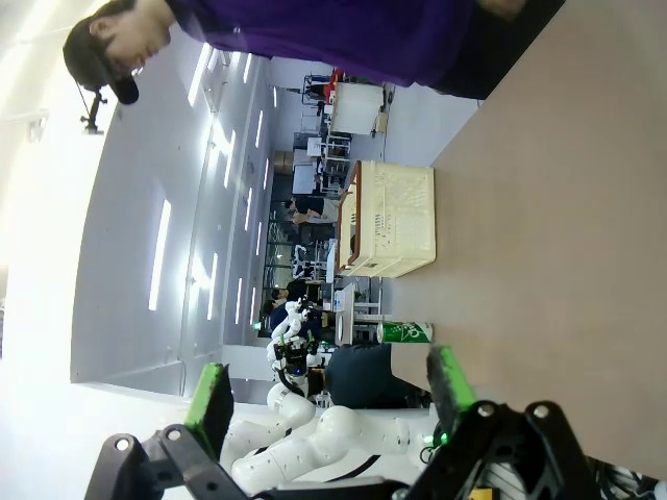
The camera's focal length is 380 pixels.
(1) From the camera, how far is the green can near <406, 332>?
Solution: 93.4 cm
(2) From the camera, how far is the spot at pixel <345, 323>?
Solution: 289.0 cm
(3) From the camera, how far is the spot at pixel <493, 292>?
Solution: 62.7 cm
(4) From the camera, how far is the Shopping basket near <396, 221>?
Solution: 91.7 cm
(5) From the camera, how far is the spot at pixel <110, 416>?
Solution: 169.0 cm
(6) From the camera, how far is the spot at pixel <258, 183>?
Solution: 508.8 cm
